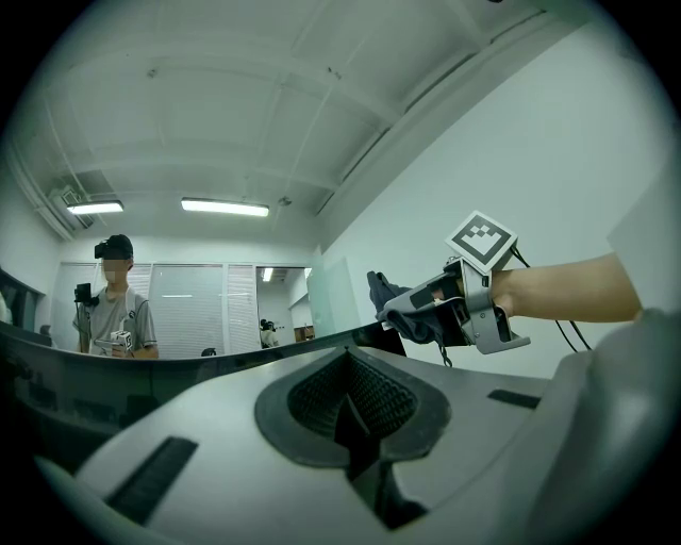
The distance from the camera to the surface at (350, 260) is 226.1 centimetres.
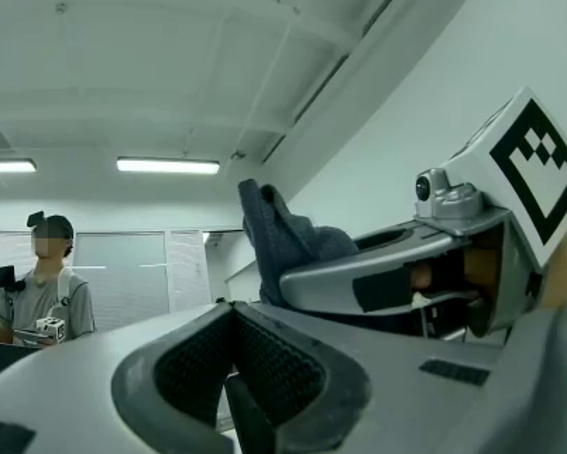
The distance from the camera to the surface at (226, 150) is 331.4 centimetres.
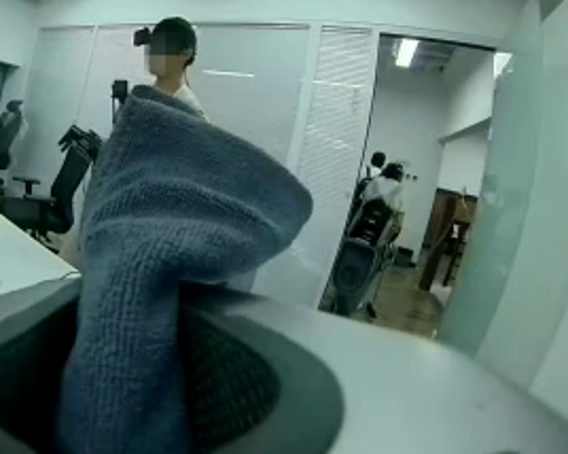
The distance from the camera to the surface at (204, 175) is 10.4 centimetres.
